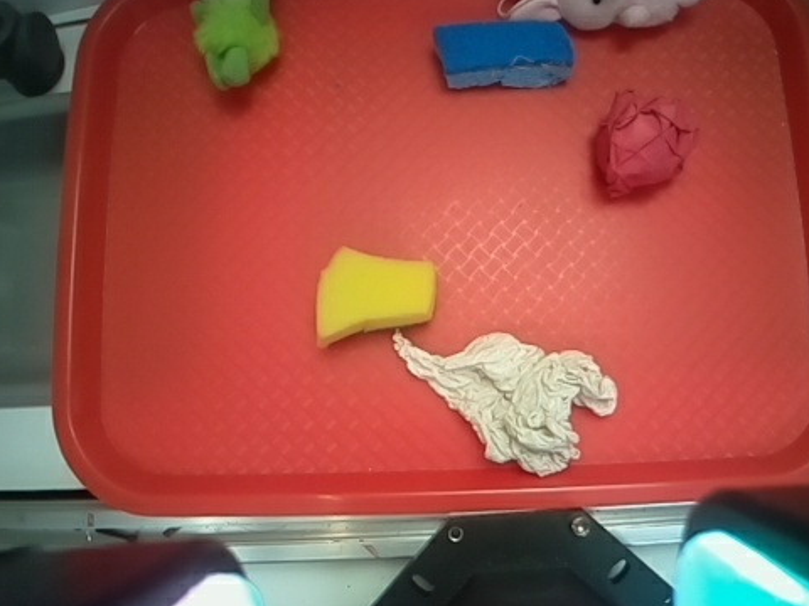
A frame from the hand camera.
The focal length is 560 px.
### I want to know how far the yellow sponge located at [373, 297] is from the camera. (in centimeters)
28.4 cm or so.

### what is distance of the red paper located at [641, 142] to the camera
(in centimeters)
Roughly 28.7 cm from the viewpoint.

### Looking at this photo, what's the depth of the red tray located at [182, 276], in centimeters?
Roughly 29.6 cm.

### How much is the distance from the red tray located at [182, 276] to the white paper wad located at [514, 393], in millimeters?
189 mm

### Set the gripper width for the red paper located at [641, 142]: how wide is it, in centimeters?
Around 4.9 cm across.

